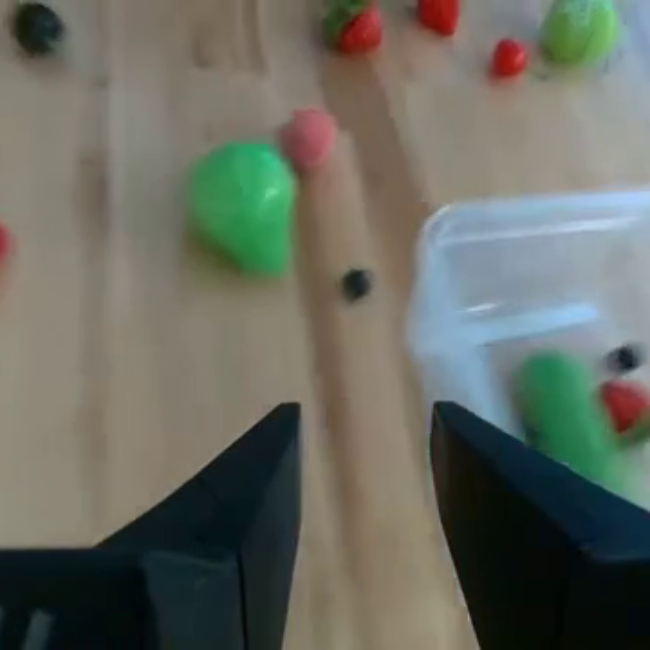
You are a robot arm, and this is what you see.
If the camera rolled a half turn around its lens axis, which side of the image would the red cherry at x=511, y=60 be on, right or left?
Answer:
Left.
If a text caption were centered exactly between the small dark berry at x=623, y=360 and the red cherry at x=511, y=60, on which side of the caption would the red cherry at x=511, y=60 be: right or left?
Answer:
Left.
